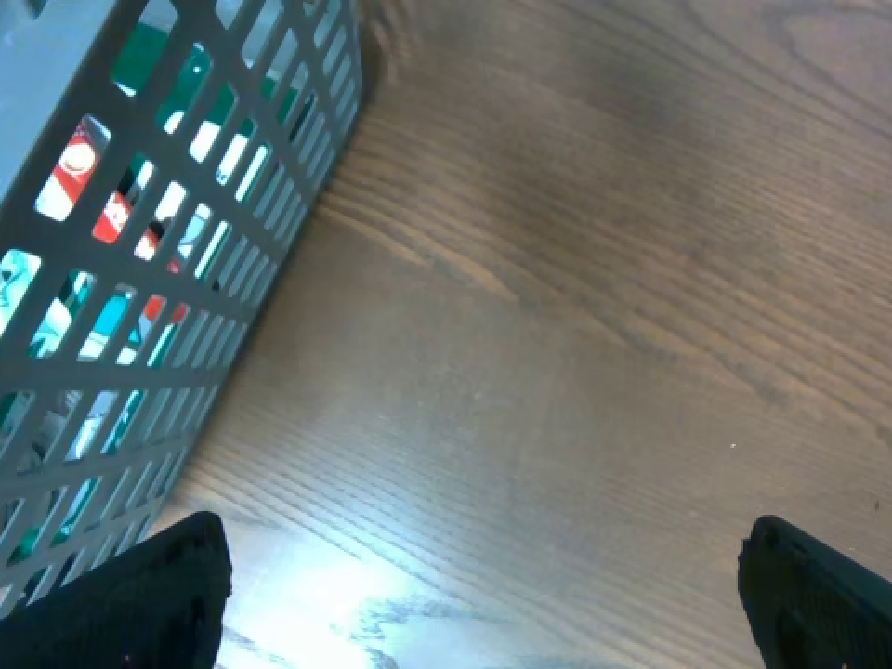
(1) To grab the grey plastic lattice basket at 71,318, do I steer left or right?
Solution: Left
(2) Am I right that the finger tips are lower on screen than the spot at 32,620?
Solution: No
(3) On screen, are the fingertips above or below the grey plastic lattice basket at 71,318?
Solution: Below
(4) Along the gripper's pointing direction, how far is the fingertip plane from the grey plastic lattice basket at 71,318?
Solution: 9.0 centimeters
